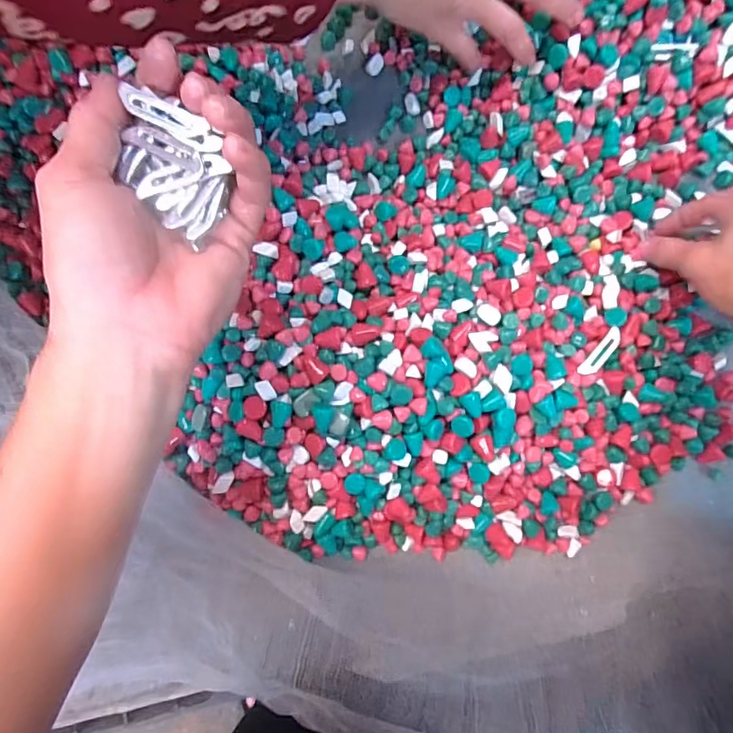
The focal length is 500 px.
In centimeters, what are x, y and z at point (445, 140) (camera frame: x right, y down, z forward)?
(6.1, -17.5, 38.5)

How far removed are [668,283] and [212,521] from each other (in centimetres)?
35.1

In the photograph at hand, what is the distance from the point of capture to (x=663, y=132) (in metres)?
0.362

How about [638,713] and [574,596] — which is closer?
[638,713]

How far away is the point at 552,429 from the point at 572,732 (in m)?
0.180

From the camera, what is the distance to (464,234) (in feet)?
1.199

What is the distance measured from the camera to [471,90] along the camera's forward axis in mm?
386

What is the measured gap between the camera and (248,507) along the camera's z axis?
0.335 m

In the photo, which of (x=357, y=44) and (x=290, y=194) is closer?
(x=290, y=194)

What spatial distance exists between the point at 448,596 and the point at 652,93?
1.279 feet

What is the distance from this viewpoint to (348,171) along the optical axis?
0.376 m

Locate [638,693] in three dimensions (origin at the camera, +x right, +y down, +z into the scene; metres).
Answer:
(0.173, 0.208, 0.315)

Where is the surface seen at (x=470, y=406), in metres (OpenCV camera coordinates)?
(0.066, 0.025, 0.313)

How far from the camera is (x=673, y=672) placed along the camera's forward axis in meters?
0.322

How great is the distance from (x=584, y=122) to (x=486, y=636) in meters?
0.378

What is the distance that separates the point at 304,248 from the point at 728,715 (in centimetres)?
39.9

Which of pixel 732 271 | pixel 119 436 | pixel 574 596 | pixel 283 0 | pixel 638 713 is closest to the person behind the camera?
pixel 119 436

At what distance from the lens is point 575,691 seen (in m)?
0.308

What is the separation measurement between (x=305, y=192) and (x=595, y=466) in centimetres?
28.1

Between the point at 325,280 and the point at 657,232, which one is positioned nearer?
the point at 325,280

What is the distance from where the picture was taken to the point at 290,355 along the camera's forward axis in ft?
0.989

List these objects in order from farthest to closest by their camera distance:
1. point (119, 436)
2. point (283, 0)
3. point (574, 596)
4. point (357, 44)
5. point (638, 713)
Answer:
point (357, 44)
point (574, 596)
point (638, 713)
point (283, 0)
point (119, 436)

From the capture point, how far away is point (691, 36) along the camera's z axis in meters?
0.346
